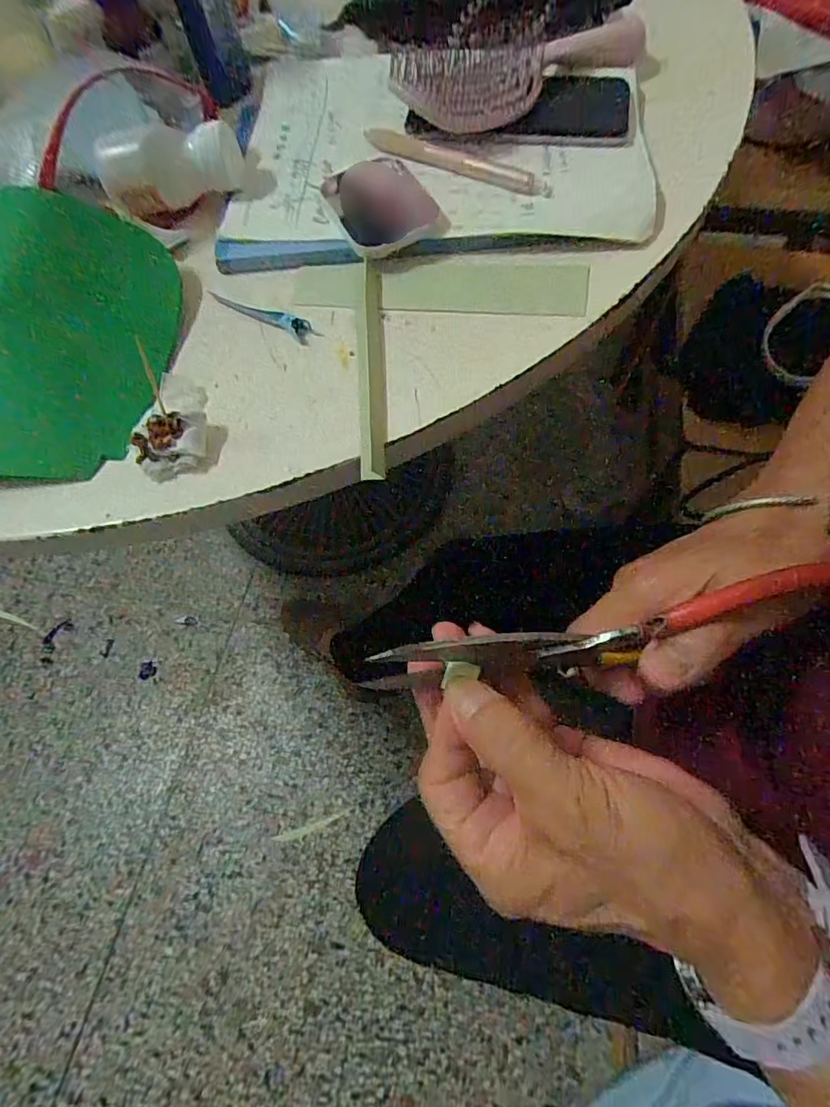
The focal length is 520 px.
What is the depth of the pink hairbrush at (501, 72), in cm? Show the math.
Opposite edges: (392, 90), (645, 48)
True span across the view ~ 19.2 cm
Apparent span = sqrt((645 - 392)**2 + (90 - 48)**2) = 256 px
Distance from the camera = focal length * true span / apparent span = 520 * 19.2 / 256 = 39.0 cm
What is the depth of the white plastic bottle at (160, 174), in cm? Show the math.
Opposite edges: (100, 183), (240, 148)
True span across the view ~ 10.4 cm
Apparent span = sqrt((240 - 100)**2 + (183 - 148)**2) = 144 px
Distance from the camera = focal length * true span / apparent span = 520 * 10.4 / 144 = 37.6 cm
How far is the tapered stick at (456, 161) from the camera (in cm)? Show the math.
Opposite edges: (365, 135), (549, 190)
True span across the view ~ 13.8 cm
Apparent span = sqrt((549 - 365)**2 + (190 - 135)**2) = 192 px
Distance from the camera = focal length * true span / apparent span = 520 * 13.8 / 192 = 37.4 cm
